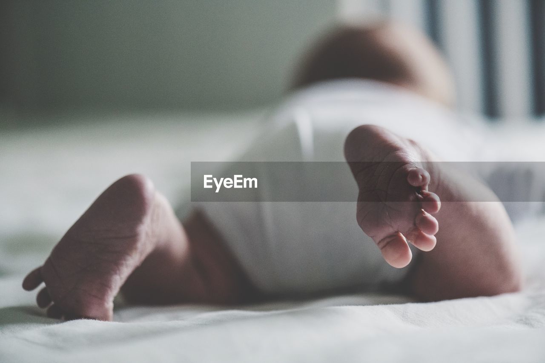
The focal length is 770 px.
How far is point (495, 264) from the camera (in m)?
0.482
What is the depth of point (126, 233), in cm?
48.0
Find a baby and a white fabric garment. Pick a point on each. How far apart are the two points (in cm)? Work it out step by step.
Baby: pixel (271, 234), depth ≈ 55.7 cm
White fabric garment: pixel (327, 225), depth ≈ 53.9 cm
Offset in the image plane ≈ 4.0 cm
Depth offset = 55.7 - 53.9 = 1.8 cm
Straight-line distance = √(offset in the image plane² + depth offset²) = √(4.0² + 1.8²) = 4.4 cm
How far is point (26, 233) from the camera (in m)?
0.621
